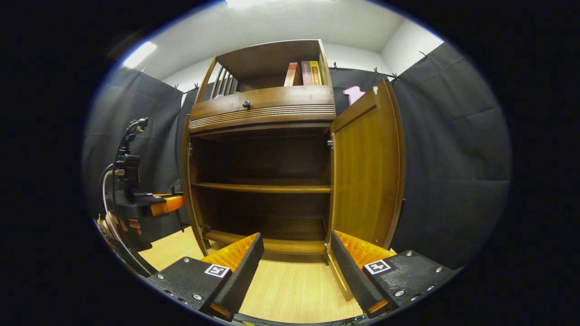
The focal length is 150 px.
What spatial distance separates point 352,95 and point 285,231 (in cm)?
119.1

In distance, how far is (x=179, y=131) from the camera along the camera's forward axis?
1.034m

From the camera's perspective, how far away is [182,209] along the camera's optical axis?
3.196 feet

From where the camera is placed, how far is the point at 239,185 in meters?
0.555

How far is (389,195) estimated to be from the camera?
15.7cm

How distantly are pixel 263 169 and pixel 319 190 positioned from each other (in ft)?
1.701

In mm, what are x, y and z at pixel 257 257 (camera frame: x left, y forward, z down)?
(34, 116, 104)

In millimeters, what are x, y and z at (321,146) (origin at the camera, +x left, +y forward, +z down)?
(-185, 864, -141)

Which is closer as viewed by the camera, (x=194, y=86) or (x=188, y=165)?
(x=188, y=165)

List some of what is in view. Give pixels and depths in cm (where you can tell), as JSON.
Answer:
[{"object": "cabinet", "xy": [263, 113], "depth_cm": 46.6}, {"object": "floor", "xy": [290, 294]}]

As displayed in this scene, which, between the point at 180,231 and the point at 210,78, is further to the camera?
the point at 210,78

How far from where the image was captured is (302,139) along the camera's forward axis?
2.880 ft

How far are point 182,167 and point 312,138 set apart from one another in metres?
0.725

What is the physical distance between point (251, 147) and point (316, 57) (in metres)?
0.803

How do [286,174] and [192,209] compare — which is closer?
[192,209]

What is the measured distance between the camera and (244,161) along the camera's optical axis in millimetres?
930

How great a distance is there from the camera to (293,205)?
93.4cm

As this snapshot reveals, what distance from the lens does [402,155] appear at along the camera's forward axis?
0.448 ft
